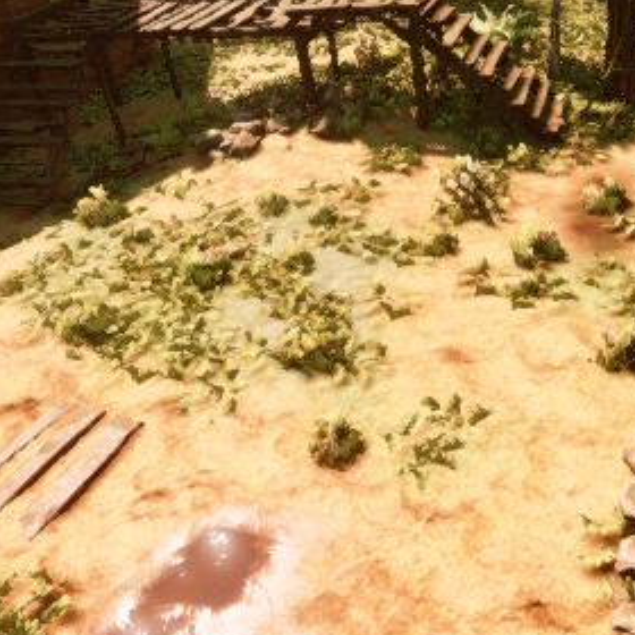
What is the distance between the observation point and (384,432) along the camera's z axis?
7027mm

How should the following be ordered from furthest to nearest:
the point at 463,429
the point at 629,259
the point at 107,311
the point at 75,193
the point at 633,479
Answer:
the point at 75,193, the point at 107,311, the point at 629,259, the point at 463,429, the point at 633,479

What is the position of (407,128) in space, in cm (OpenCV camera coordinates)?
(159, -328, 1222)

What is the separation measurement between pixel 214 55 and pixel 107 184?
675 centimetres

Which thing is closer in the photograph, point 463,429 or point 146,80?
point 463,429

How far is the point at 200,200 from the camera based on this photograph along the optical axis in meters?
11.4

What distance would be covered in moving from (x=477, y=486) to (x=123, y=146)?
33.7ft

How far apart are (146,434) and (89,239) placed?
14.2 ft

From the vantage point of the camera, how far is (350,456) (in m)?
6.81

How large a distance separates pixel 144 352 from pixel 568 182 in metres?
6.51

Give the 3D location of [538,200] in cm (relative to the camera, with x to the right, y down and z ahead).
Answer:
(329, -173, 1025)

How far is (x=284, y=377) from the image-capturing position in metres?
7.93

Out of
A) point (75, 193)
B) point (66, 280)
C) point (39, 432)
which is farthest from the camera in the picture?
point (75, 193)

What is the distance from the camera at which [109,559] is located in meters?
6.52

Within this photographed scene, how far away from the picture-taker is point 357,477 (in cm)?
667

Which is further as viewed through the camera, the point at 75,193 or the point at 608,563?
the point at 75,193

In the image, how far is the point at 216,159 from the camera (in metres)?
12.1

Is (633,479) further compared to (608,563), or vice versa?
(633,479)

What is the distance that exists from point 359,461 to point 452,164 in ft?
19.3

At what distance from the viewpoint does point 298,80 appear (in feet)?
46.8

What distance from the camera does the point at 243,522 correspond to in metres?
6.53

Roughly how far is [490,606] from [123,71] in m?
16.5

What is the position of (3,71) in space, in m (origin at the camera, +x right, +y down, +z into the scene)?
(-5.93, -4.82, 14.89)
